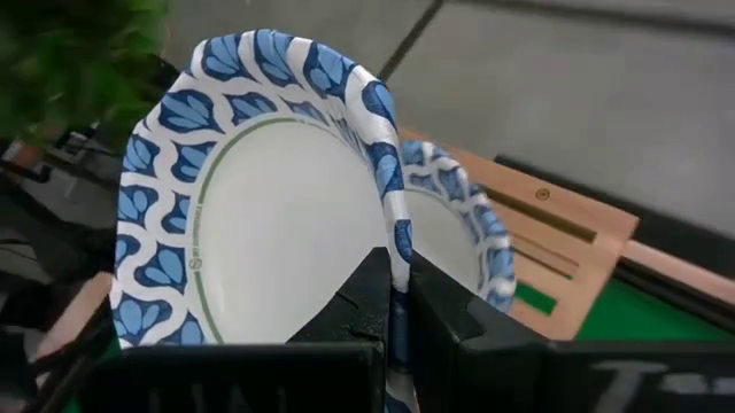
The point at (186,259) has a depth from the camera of 0.175 metres.
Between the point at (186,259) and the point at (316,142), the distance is 0.086 metres.
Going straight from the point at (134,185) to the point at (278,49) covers 0.094 metres.
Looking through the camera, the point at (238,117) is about 0.162 metres away.
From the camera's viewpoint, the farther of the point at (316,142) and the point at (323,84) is the point at (316,142).
